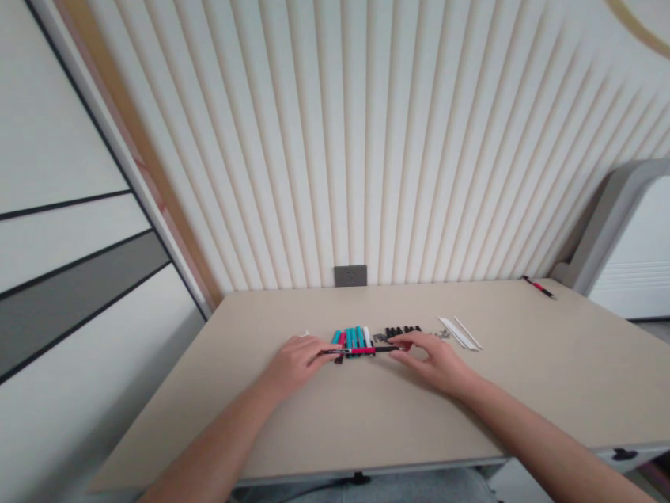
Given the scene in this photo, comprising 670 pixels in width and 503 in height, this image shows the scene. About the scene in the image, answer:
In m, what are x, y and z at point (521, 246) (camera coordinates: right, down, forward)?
(0.511, -0.020, 0.651)

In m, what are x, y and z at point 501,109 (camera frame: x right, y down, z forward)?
(0.313, -0.352, 0.457)

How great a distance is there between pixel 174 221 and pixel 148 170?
137 millimetres

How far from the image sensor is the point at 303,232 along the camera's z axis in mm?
602

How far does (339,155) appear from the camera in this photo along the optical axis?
19.72 inches

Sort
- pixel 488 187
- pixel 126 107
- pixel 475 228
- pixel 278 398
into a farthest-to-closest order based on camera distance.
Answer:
pixel 475 228, pixel 488 187, pixel 126 107, pixel 278 398

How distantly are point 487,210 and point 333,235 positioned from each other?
382mm

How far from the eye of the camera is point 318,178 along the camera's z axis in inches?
20.80

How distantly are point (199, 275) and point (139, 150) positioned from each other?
37.7cm

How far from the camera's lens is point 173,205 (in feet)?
1.826

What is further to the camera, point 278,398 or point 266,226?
point 266,226

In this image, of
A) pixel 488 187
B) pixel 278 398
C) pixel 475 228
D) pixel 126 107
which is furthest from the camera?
pixel 475 228

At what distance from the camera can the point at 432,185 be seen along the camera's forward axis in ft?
1.785

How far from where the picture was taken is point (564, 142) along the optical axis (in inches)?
19.51

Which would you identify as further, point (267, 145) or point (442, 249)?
point (442, 249)

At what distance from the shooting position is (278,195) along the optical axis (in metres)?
0.545

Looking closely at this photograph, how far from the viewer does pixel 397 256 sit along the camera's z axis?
654 mm

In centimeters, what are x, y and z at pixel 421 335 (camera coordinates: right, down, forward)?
(13.5, 17.4, 37.6)

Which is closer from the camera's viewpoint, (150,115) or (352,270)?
(150,115)

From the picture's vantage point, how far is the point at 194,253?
0.634 m

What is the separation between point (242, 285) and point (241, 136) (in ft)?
1.515

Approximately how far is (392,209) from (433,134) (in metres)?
0.202

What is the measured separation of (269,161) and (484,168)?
449 mm
